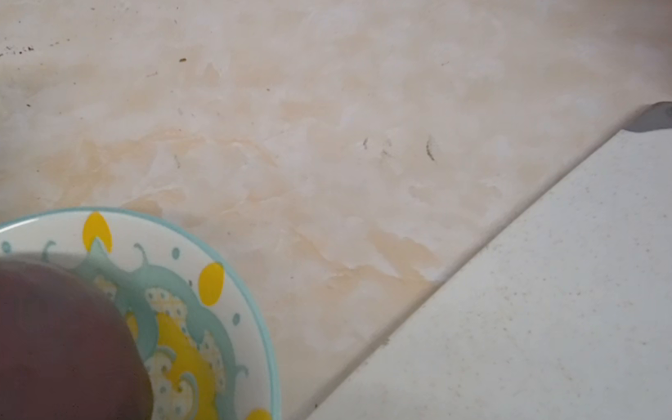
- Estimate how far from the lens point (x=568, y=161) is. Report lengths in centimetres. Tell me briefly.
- Roughly 25.1 centimetres from the viewpoint.
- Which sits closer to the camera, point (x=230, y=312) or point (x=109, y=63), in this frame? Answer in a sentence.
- I'd say point (x=230, y=312).
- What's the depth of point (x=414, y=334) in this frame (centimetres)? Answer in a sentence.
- Point (x=414, y=334) sits about 19.3 centimetres away.
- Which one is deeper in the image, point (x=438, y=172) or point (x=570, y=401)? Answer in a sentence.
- Point (x=438, y=172) is further.
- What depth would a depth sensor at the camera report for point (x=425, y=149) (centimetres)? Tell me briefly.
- 24.8 centimetres.
